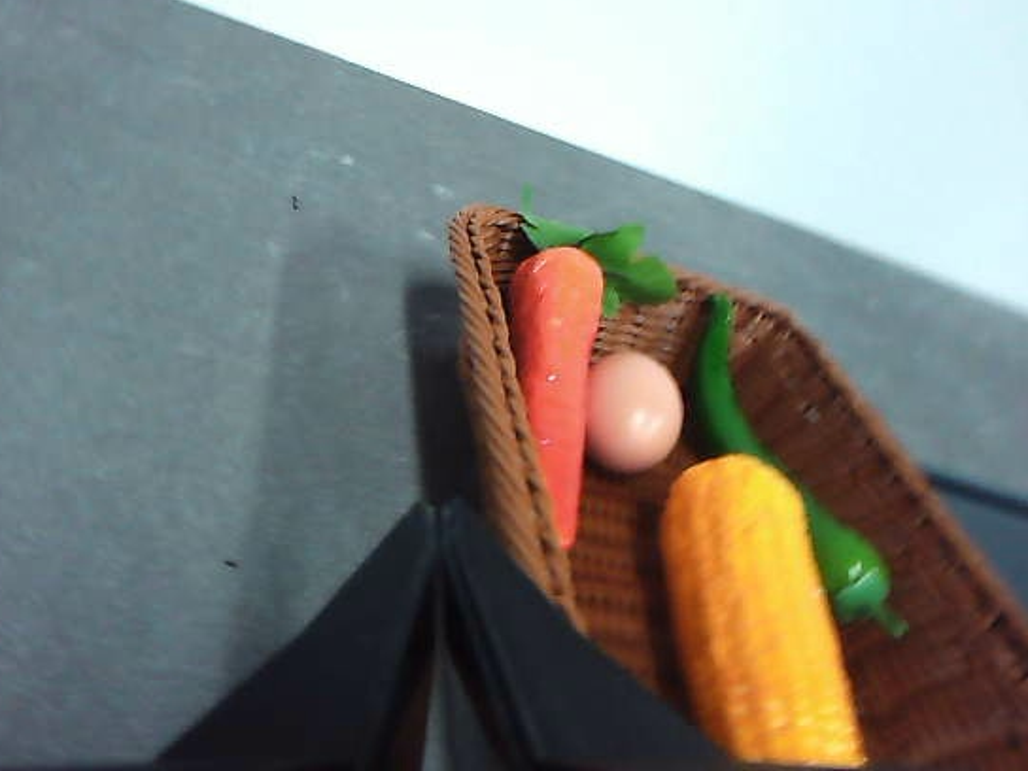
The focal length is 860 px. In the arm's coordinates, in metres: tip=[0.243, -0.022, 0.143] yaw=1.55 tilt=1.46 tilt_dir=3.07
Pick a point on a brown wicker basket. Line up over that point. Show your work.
Brown wicker basket: pixel (486, 359)
Spot straight below the gripper: below the picture
Error right in the picture ≈ 0.039 m
Error up in the picture ≈ 0.156 m
Picture right, in the arm's axes = (cos(yaw), sin(yaw)) = (cos(1.55), sin(1.55)) = (0.021, 1.000)
Picture up, in the arm's axes = (-sin(yaw), cos(yaw)) = (-1.000, 0.021)
Move = error right × picture right + error up × picture up = 0.039 × (0.021, 1.000) + 0.156 × (-1.000, 0.021) = (-0.155, 0.042) m
Goal = tip + move = (0.243, -0.022) + (-0.155, 0.042) = (0.088, 0.020) m
Length of the move = √((-0.155)² + 0.042²) = 0.161 m
Lined up before the move (within 0.02 m)? 0.161 ≥ 0.02, so no
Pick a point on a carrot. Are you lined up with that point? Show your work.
Carrot: pixel (556, 359)
Spot straight below the gripper: below the picture
Error right in the picture ≈ 0.075 m
Error up in the picture ≈ 0.196 m
Picture right, in the arm's axes = (cos(yaw), sin(yaw)) = (cos(1.55), sin(1.55)) = (0.021, 1.000)
Picture up, in the arm's axes = (-sin(yaw), cos(yaw)) = (-1.000, 0.021)
Move = error right × picture right + error up × picture up = 0.075 × (0.021, 1.000) + 0.196 × (-1.000, 0.021) = (-0.194, 0.079) m
Goal = tip + move = (0.243, -0.022) + (-0.194, 0.079) = (0.049, 0.057) m
Length of the move = √((-0.194)² + 0.079²) = 0.209 m
Lined up (within 0.02 m)? 0.209 ≥ 0.02, so no
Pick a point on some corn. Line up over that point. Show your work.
Corn: pixel (760, 615)
Spot straight below the gripper: below the picture
Error right in the picture ≈ 0.129 m
Error up in the picture ≈ 0.089 m
Picture right, in the arm's axes = (cos(yaw), sin(yaw)) = (cos(1.55), sin(1.55)) = (0.021, 1.000)
Picture up, in the arm's axes = (-sin(yaw), cos(yaw)) = (-1.000, 0.021)
Move = error right × picture right + error up × picture up = 0.129 × (0.021, 1.000) + 0.089 × (-1.000, 0.021) = (-0.086, 0.131) m
Goal = tip + move = (0.243, -0.022) + (-0.086, 0.131) = (0.157, 0.109) m
Length of the move = √((-0.086)² + 0.131²) = 0.157 m
Lined up before the move (within 0.02 m)? 0.157 ≥ 0.02, so no
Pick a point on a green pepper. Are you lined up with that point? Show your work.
Green pepper: pixel (845, 560)
Spot straight below the gripper: below the picture
Error right in the picture ≈ 0.186 m
Error up in the picture ≈ 0.138 m
Picture right, in the arm's axes = (cos(yaw), sin(yaw)) = (cos(1.55), sin(1.55)) = (0.021, 1.000)
Picture up, in the arm's axes = (-sin(yaw), cos(yaw)) = (-1.000, 0.021)
Move = error right × picture right + error up × picture up = 0.186 × (0.021, 1.000) + 0.138 × (-1.000, 0.021) = (-0.134, 0.189) m
Goal = tip + move = (0.243, -0.022) + (-0.134, 0.189) = (0.109, 0.167) m
Length of the move = √((-0.134)² + 0.189²) = 0.232 m
Lined up (within 0.02 m)? 0.232 ≥ 0.02, so no
